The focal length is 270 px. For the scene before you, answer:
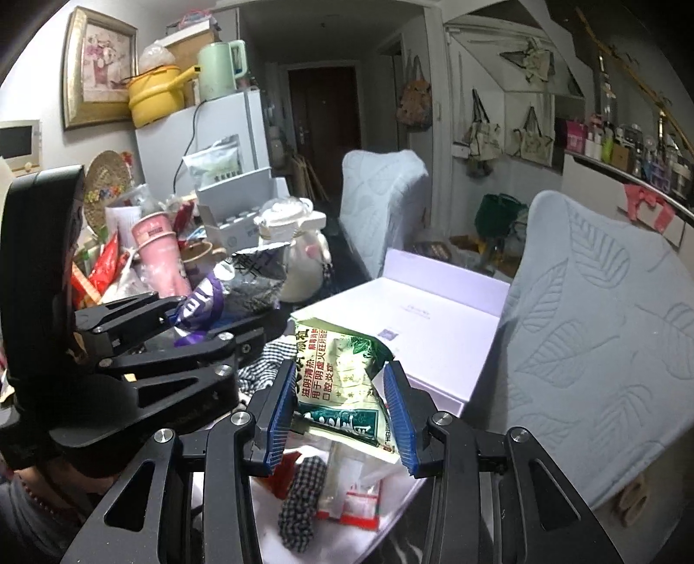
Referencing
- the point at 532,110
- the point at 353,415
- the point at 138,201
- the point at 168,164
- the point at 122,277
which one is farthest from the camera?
the point at 532,110

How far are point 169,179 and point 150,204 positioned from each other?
45.4cm

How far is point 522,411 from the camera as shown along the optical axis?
1.061ft

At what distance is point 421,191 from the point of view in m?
0.40

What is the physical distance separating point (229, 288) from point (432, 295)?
345 millimetres

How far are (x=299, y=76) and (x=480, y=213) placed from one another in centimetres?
292.0

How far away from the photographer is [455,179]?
5.387 ft

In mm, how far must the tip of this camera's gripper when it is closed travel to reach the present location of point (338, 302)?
236

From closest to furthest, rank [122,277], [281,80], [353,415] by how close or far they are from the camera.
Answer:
[353,415] < [122,277] < [281,80]

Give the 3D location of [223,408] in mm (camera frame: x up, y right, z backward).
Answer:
(-45, -48, -93)

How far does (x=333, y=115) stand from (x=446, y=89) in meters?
2.22

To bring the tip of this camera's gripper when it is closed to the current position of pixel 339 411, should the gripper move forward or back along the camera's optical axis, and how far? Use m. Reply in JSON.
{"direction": "back", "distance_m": 0.035}

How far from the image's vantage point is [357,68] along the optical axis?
2.63 metres

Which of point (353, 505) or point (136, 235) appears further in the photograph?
point (136, 235)

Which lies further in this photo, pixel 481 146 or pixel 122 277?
pixel 481 146

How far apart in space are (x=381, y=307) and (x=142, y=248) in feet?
1.35

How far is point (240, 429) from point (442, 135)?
1904 millimetres

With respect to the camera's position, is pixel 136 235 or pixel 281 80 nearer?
pixel 136 235

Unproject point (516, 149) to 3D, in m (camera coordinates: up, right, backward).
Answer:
(1.144, 1.365, -1.526)

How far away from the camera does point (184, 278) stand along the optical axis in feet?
1.39

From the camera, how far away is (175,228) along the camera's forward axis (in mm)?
433

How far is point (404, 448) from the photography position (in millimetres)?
72

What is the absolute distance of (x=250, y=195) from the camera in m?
0.59

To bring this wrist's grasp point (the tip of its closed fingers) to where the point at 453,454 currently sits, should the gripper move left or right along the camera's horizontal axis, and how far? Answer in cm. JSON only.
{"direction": "right", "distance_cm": 2.8}

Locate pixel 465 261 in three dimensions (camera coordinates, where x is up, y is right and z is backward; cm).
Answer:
(23.6, 84.6, -168.6)

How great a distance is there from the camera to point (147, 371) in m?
0.09

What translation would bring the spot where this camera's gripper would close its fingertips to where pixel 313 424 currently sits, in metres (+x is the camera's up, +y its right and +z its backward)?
(-0.014, -0.012, 0.033)
